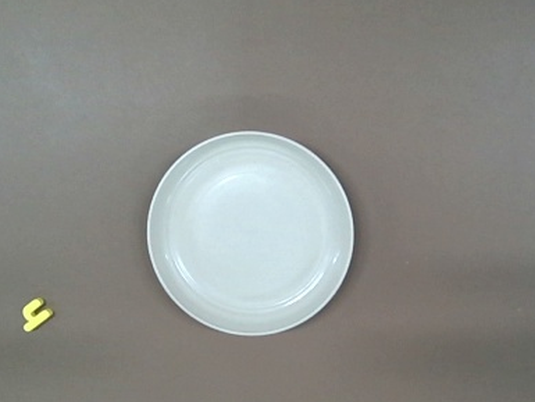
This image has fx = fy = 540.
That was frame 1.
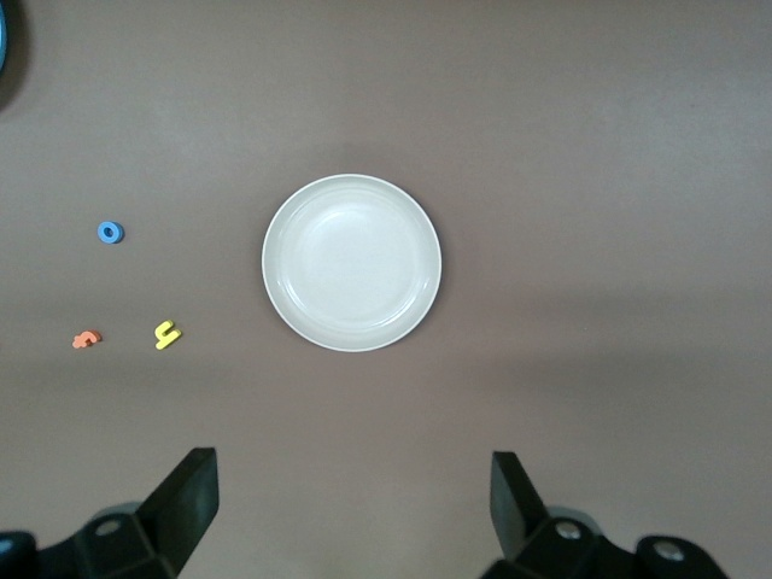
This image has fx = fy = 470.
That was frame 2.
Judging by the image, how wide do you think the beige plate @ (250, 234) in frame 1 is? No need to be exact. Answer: Maybe 199 millimetres.
